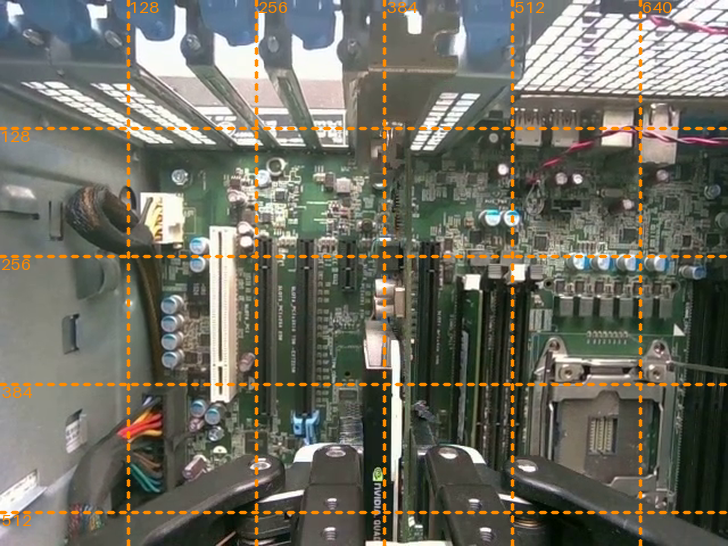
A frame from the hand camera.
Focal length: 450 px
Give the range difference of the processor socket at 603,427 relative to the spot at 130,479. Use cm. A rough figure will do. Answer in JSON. {"result_cm": 4}
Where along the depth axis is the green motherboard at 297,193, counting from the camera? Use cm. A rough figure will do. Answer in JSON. {"result_cm": 23}
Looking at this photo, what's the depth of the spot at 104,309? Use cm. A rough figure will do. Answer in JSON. {"result_cm": 19}
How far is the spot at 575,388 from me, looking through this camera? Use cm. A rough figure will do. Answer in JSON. {"result_cm": 23}
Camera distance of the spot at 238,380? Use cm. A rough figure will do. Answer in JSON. {"result_cm": 23}
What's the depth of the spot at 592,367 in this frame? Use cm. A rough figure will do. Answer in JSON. {"result_cm": 23}
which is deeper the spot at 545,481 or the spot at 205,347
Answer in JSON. {"result": "spot at 205,347"}
